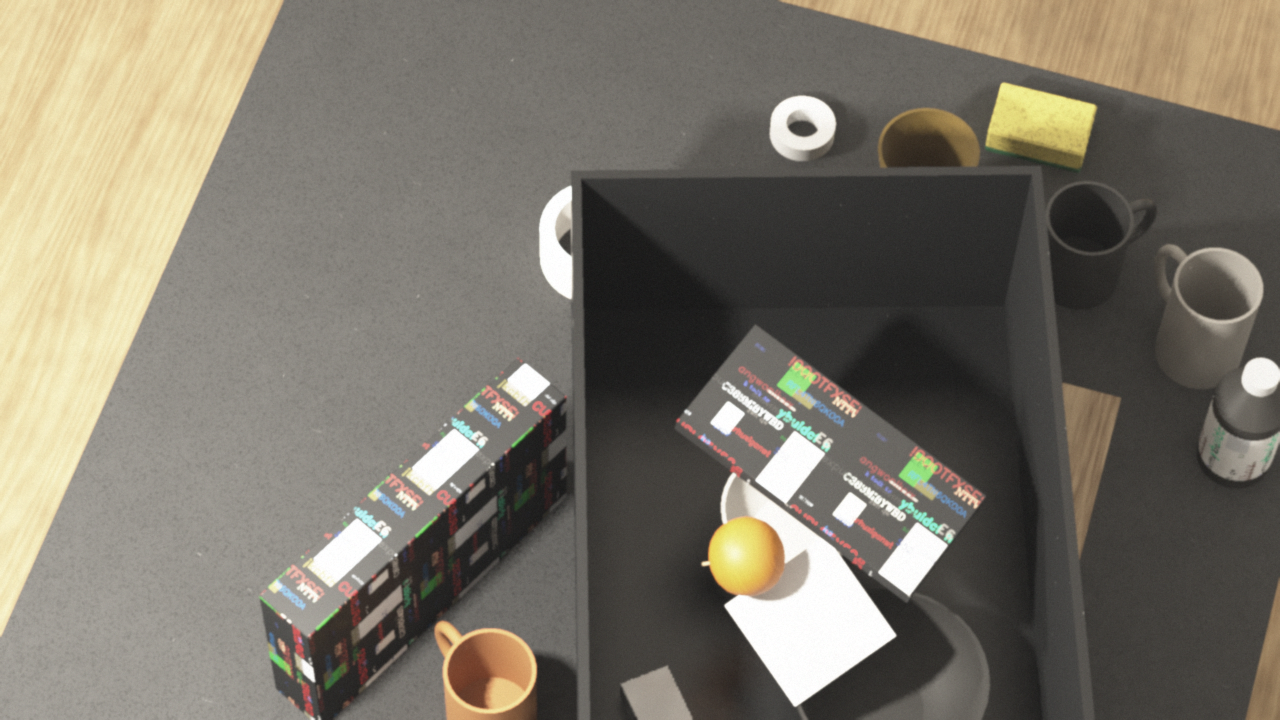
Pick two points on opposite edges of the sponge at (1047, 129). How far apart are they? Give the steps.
Real size ~ 9.1 cm
Opposite edges: (992, 116), (1088, 139)
Size in the image = sqrt((1088 - 992)**2 + (139 - 116)**2) = 99 px
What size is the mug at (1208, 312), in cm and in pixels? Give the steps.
Real size ~ 13.0 cm
Opposite edges: (1208, 248), (1208, 388)
Size in the image = 388 - 248 = 140 px
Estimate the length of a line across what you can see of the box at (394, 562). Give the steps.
Real size ~ 33.4 cm
Opposite edges: (274, 677), (565, 401)
Size in the image = sqrt((565 - 274)**2 + (677 - 401)**2) = 401 px
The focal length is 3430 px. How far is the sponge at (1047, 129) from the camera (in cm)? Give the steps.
Distance = focal length * real size / size in the image = 3430 * 9.1 / 99 = 315.3 cm
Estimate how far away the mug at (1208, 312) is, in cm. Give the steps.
Distance = focal length * real size / size in the image = 3430 * 13.0 / 140 = 318.5 cm
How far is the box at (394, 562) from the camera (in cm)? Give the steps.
Distance = focal length * real size / size in the image = 3430 * 33.4 / 401 = 285.7 cm
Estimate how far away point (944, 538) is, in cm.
283.1
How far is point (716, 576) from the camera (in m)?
2.812
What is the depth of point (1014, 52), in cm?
423.7
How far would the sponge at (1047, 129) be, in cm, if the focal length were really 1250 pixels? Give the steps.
Distance = focal length * real size / size in the image = 1250 * 9.1 / 99 = 114.9 cm
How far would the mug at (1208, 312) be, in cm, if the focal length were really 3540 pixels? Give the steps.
Distance = focal length * real size / size in the image = 3540 * 13.0 / 140 = 328.7 cm
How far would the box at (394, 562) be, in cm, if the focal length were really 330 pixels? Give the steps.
Distance = focal length * real size / size in the image = 330 * 33.4 / 401 = 27.5 cm
